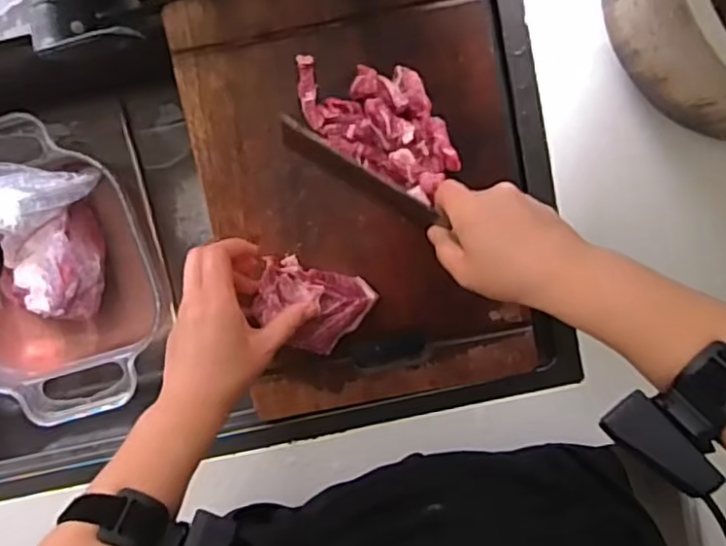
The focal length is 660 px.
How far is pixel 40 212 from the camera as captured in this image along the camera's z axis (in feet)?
2.259

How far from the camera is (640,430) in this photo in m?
0.398

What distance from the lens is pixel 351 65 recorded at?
563mm

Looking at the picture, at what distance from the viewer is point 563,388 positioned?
1.967 ft

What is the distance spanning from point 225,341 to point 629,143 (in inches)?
14.86

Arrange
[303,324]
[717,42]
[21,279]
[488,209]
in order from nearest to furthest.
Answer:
[717,42], [488,209], [303,324], [21,279]

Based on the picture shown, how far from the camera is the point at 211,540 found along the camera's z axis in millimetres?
427

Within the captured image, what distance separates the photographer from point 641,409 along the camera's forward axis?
1.318 feet

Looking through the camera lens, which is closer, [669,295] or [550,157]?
[669,295]

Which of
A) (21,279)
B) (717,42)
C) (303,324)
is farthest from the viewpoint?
(21,279)

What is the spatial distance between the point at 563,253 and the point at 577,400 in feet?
0.674

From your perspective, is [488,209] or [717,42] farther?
[488,209]

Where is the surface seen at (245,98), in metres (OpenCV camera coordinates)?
(-0.100, -0.146, 0.563)

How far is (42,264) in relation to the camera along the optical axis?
70.4 cm

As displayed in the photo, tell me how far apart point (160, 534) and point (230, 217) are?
271 millimetres

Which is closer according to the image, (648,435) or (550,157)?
(648,435)

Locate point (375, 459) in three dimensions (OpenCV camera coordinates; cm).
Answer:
(1.1, 17.1, 59.9)

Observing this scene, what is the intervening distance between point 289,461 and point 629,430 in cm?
31.9

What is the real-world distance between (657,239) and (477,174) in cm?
17.4

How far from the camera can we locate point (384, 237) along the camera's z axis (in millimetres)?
579

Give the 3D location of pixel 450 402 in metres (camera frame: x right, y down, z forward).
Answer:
(0.080, 0.119, 0.598)

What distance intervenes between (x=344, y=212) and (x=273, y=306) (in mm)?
103

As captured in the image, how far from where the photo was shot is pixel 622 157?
0.577 m
